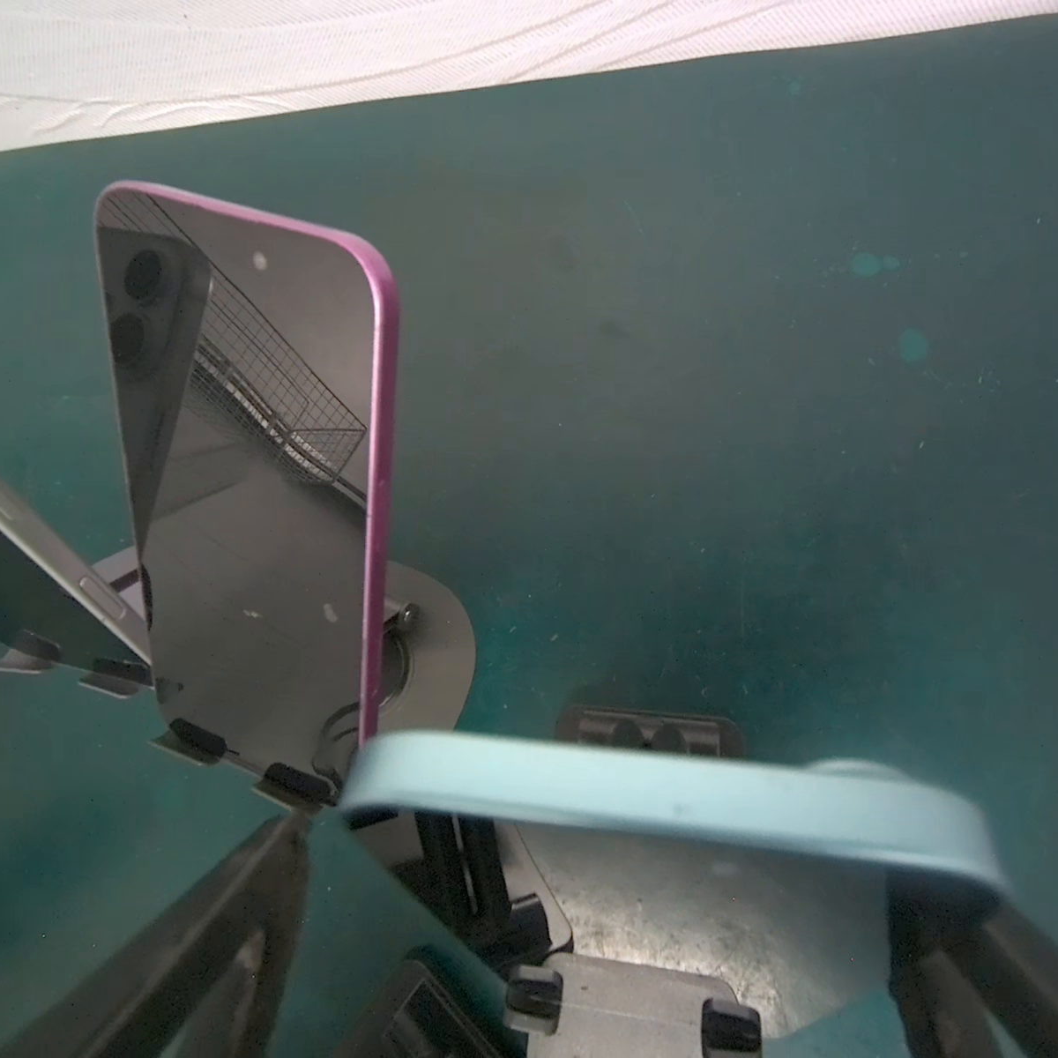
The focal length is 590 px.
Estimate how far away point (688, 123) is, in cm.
31.3
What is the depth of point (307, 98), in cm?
35.0
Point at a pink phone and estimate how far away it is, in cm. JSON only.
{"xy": [250, 302], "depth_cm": 12.2}
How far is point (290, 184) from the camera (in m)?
0.329
